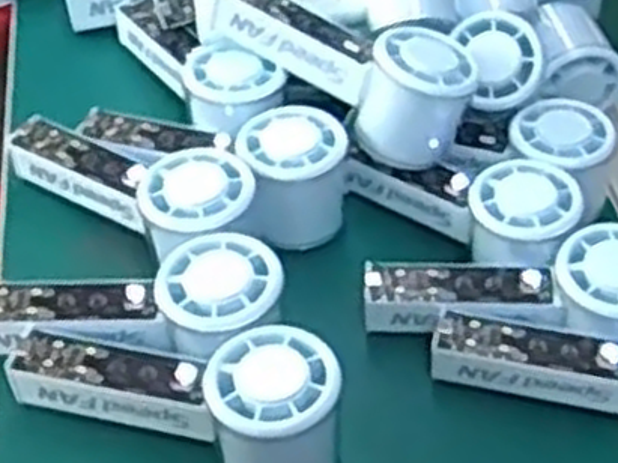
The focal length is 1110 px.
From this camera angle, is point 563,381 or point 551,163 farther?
point 551,163

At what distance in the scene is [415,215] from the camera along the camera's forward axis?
61.7 centimetres

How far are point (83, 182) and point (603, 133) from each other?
28.3cm

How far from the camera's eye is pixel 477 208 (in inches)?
22.31

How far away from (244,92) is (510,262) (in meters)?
0.173

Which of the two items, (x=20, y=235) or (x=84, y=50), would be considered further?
(x=84, y=50)

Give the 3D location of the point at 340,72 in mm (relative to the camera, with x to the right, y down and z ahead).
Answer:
(17, -86, 600)

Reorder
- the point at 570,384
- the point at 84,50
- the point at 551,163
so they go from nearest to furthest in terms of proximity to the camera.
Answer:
1. the point at 570,384
2. the point at 551,163
3. the point at 84,50

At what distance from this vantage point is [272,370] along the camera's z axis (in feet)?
1.584

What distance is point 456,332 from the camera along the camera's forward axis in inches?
21.14

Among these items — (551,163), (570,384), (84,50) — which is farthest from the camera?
(84,50)

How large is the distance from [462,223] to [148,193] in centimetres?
16.8

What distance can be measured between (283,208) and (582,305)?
15.7 centimetres

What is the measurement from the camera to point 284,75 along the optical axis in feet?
2.032

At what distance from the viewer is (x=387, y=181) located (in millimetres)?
609

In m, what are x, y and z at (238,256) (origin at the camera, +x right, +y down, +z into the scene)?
(-0.033, 0.011, 0.521)

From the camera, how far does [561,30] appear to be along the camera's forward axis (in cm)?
67.0

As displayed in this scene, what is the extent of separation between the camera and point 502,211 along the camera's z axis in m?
0.561

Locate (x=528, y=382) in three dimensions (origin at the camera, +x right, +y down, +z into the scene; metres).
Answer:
(0.105, 0.072, 0.531)

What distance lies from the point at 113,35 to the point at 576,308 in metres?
0.361

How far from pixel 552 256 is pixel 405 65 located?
124mm

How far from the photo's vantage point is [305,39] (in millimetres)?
602
